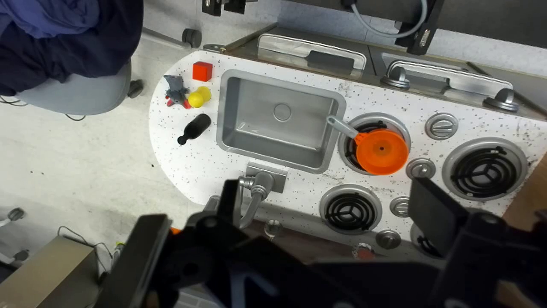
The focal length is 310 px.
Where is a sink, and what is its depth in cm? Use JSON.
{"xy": [274, 120], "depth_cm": 71.3}
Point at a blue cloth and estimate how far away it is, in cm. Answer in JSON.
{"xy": [69, 43], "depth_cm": 69.7}
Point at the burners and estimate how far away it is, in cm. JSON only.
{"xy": [484, 172], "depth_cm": 57.5}
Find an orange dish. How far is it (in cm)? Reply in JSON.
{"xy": [378, 149], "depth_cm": 59.3}
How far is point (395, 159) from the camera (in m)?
0.58
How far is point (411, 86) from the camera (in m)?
0.59
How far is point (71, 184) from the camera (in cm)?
165.4
